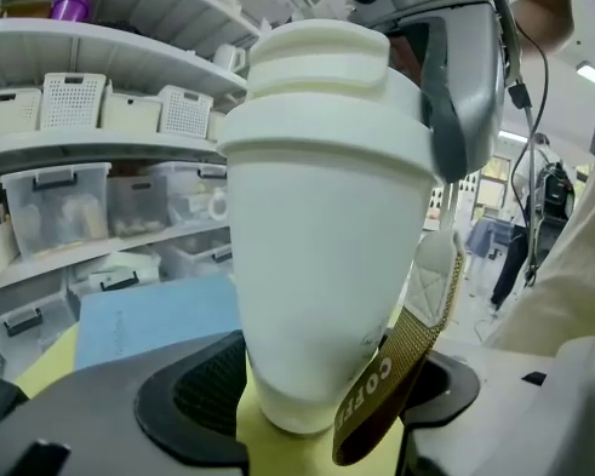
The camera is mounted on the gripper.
Say whether point (216, 293) is located less than 14 in from the camera that shot this.
a. Yes b. No
a
Pick the farther one: point (194, 97) or point (192, 252).
a. point (192, 252) b. point (194, 97)
a
Tell me the distance from the camera to point (149, 187).
a. 25.4 in b. 46.7 in
a
Checking: how far is point (153, 319) from my camera right now?
a. 11.2 in b. 6.9 in
b
Distance of point (192, 252) relative to point (153, 319)?
a. 37.6 in b. 145.1 in c. 73.9 in d. 285.1 in
a
